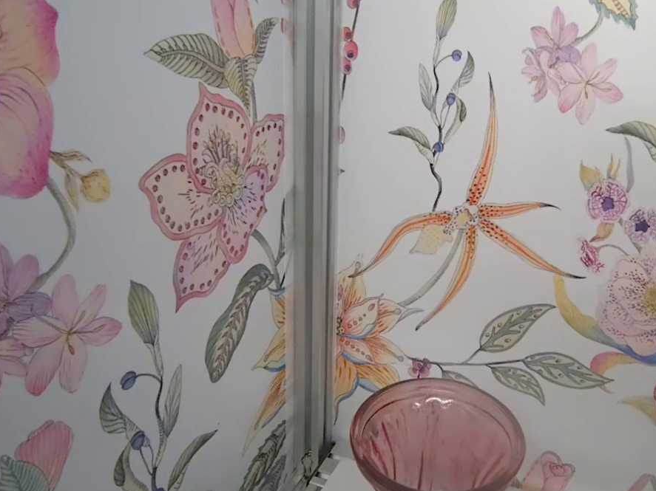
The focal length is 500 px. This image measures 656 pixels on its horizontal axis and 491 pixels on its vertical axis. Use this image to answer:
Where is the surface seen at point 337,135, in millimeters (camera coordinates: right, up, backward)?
(15, 105, -523)

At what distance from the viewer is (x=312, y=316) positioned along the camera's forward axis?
570 millimetres

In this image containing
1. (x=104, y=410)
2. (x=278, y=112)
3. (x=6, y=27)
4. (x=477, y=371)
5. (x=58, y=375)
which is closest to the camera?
(x=6, y=27)

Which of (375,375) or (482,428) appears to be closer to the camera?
(482,428)

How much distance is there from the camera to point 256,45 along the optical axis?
1.453 ft

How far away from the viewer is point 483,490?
24.0cm

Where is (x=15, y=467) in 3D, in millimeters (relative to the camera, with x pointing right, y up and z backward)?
(-164, -115, -333)

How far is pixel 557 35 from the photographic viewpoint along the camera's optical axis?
0.40m

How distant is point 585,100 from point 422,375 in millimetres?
326

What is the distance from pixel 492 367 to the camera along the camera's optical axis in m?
0.51

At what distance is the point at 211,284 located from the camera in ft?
1.47

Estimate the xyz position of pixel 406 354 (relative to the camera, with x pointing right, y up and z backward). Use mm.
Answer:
(91, -115, -559)

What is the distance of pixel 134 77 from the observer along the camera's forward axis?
0.35 m

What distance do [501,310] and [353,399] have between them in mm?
216

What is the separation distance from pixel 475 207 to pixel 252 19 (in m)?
0.25

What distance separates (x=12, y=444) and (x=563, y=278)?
420 millimetres

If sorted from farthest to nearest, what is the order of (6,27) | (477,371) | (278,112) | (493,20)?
(477,371) > (278,112) > (493,20) > (6,27)

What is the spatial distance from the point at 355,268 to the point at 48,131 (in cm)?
31.4

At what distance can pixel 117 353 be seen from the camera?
1.239 ft

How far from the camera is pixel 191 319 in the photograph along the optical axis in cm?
43.4

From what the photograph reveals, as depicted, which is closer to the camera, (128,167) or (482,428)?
(482,428)

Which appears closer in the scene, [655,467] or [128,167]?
[128,167]

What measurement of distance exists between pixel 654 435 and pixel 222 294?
0.44 m
